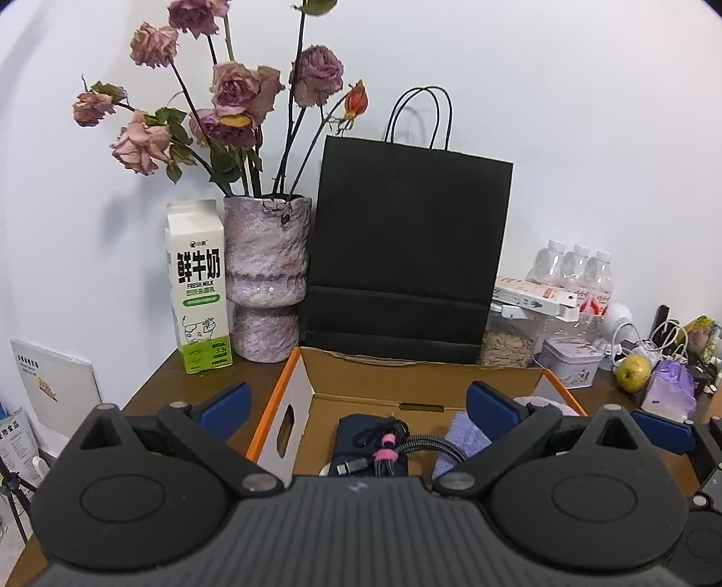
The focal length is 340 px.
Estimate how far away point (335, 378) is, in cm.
40.8
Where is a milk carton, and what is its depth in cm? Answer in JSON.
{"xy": [194, 233], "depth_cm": 38.0}
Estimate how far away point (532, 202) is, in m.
0.517
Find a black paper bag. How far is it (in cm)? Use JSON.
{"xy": [407, 237], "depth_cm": 42.9}
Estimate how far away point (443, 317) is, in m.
0.460
